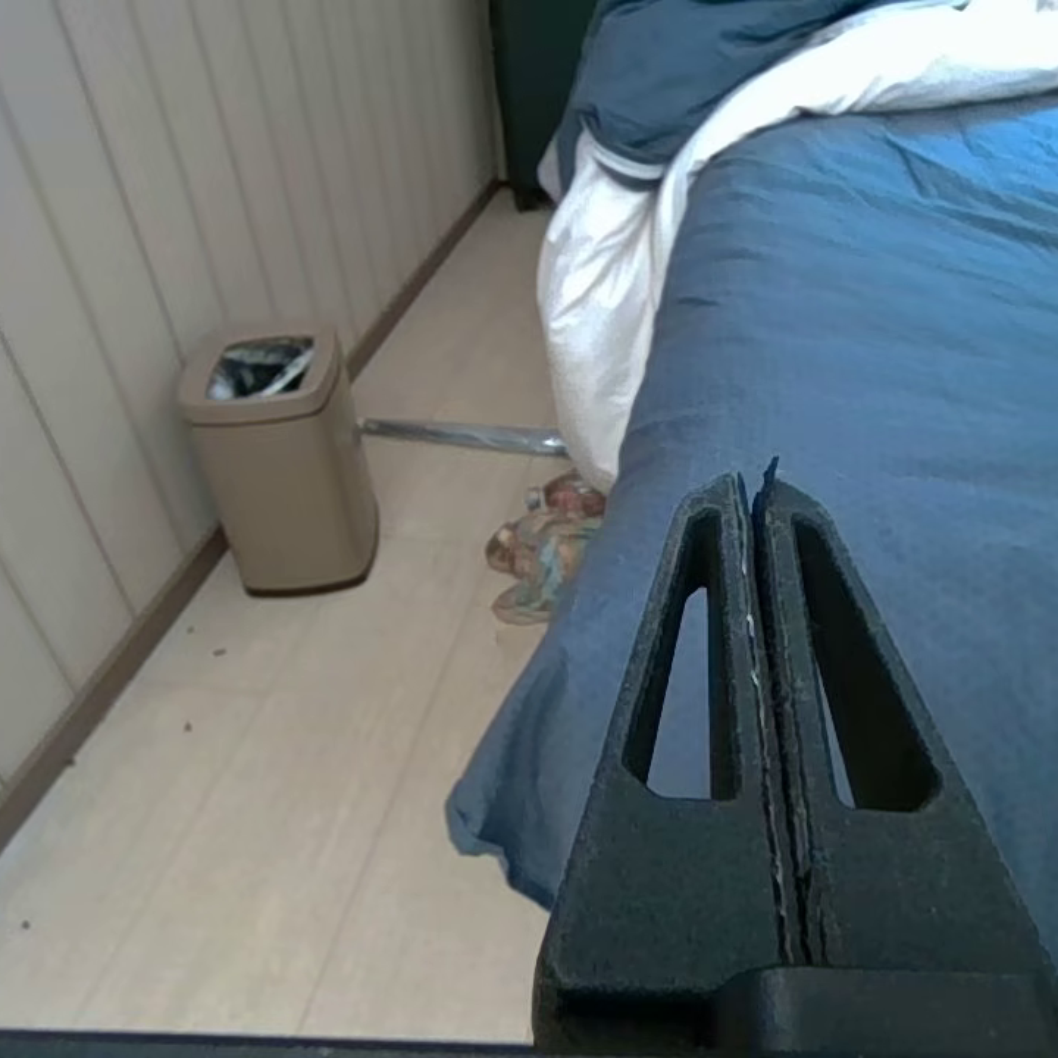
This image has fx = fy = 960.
Prompt: distance from camera to the tan bin? In cm, please.
Response: Approximately 107.0 centimeters.

Prompt: Figure out the length of the tan bin. In cm, please.
Response: It's 32.7 centimeters long.

Prompt: Tell me how wide the tan bin is. In cm, please.
Response: Somewhere near 17.6 centimeters.

